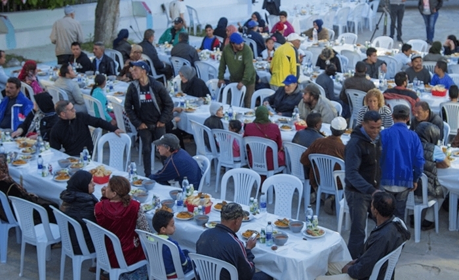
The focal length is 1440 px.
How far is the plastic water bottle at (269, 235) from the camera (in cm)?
1217.2
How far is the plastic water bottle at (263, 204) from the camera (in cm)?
1337.5
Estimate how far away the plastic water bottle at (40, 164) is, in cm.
1590.2
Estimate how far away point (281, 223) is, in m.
12.781
